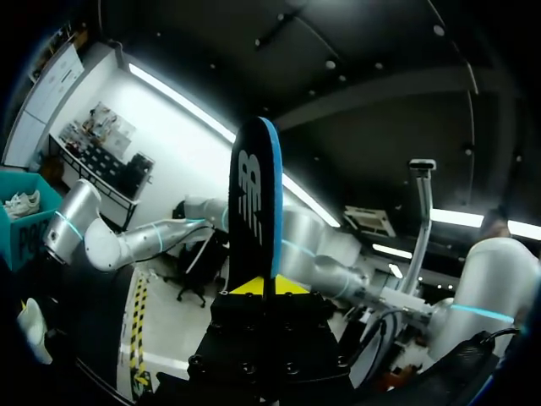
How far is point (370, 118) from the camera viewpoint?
80.12 inches

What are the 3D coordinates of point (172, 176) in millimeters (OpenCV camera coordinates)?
(-1694, -543, 2668)

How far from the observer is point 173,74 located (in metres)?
2.119

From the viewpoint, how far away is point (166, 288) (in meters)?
1.859

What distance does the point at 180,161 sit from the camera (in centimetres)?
273.1

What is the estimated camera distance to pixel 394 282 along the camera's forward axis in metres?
4.692

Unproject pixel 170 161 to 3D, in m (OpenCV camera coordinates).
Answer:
(-1.729, -0.790, 2.626)

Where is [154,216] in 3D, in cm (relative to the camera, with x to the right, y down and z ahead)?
(-198.6, 13.3, 255.2)

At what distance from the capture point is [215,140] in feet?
9.977

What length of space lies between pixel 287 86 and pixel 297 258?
271.1cm

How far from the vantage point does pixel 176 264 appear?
2779 millimetres

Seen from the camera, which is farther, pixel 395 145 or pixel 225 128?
pixel 225 128

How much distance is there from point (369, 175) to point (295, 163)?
1.544m

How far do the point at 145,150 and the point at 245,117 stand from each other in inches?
73.85

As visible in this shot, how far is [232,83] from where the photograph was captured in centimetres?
260.0

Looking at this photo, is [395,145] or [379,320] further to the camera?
[395,145]

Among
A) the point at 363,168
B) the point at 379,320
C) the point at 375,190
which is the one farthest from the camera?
the point at 375,190

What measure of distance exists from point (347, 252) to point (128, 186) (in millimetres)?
5168

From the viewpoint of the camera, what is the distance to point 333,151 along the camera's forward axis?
3.149 metres

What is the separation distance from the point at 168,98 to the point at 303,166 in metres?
3.070

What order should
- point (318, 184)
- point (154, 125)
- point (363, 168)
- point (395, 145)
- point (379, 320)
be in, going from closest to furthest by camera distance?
point (379, 320) < point (395, 145) < point (154, 125) < point (363, 168) < point (318, 184)

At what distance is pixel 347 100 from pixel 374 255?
502.9 cm

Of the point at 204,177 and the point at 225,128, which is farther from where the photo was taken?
the point at 204,177
